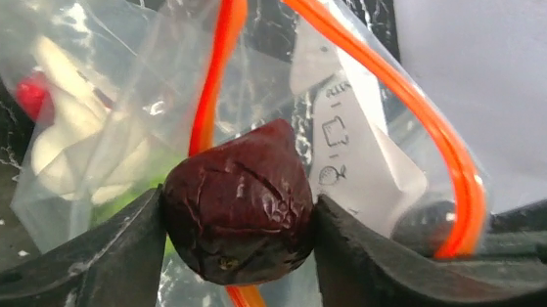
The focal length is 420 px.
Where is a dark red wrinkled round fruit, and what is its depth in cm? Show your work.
Location: (235, 200)
Endpoints: (174, 244), (308, 185)
Apparent size = √((308 - 174)² + (244 - 185)²) = 146 px
Real size ≈ 4.5 cm
Distance from the camera = focal length · real size / apparent size = 420 · 4.5 / 146 = 12.9 cm
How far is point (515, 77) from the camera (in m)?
0.597
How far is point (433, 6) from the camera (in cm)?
63.2
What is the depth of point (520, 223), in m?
0.119
